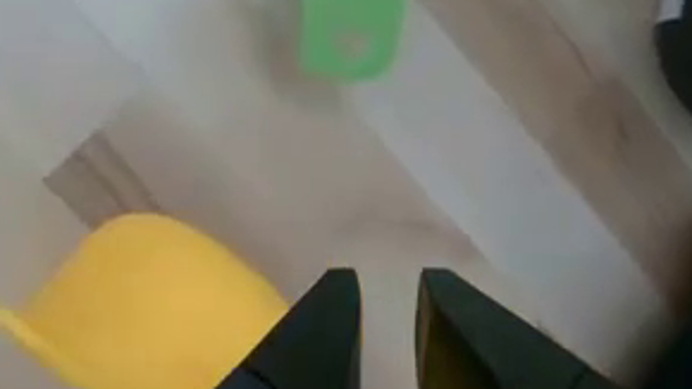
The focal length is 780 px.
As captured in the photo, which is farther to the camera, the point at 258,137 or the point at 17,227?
the point at 258,137

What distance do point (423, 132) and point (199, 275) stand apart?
0.11 metres

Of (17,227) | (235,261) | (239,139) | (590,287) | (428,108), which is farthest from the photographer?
(590,287)

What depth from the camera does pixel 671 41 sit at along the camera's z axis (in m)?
0.29

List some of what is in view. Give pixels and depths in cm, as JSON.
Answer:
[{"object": "yellow measuring cup", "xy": [153, 323], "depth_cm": 18.0}]

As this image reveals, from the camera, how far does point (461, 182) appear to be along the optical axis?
0.916 ft

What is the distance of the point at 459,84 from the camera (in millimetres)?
277

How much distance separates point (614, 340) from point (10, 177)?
0.23 m

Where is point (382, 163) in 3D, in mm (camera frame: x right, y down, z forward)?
(13, -11, 268)

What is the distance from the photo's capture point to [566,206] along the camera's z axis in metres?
0.29

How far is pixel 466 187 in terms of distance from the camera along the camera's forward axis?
280mm

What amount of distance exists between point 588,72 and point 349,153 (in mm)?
101

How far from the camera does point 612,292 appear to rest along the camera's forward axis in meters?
0.30

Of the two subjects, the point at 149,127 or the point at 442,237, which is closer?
the point at 149,127

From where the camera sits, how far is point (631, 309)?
1.010ft

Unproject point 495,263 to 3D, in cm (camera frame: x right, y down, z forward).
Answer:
(5.4, 2.5, 28.6)

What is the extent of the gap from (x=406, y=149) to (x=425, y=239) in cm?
3.3

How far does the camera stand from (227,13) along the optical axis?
0.810 ft
